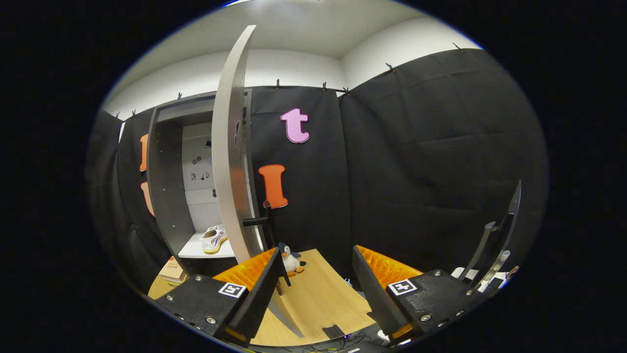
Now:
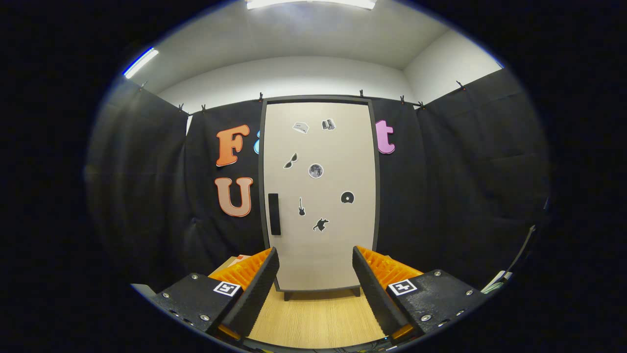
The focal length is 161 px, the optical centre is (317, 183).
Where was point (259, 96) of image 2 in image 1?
[178, 96]
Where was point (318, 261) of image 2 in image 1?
hidden
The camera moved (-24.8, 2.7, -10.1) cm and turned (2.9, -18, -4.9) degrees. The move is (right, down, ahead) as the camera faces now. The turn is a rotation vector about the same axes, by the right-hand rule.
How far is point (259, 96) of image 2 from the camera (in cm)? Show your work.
Match in image 1: (178, 96)
Lens distortion: too large to triangulate
Depth ≈ 107.8 cm
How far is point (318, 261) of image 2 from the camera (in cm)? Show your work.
Match in image 1: hidden, so can't triangulate
Depth ≈ 48.3 cm
